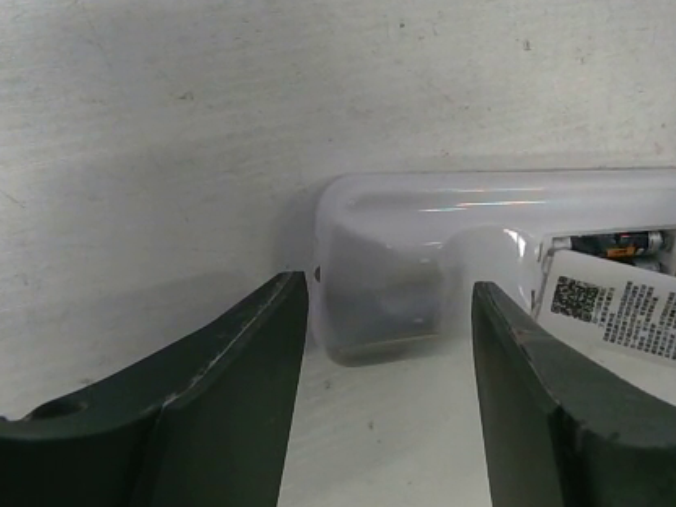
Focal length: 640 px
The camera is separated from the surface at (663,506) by 4.4 centimetres.
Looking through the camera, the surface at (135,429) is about 6.7 centimetres away.
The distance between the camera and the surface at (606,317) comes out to 15.9 centimetres.
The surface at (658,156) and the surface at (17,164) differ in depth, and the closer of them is the surface at (17,164).
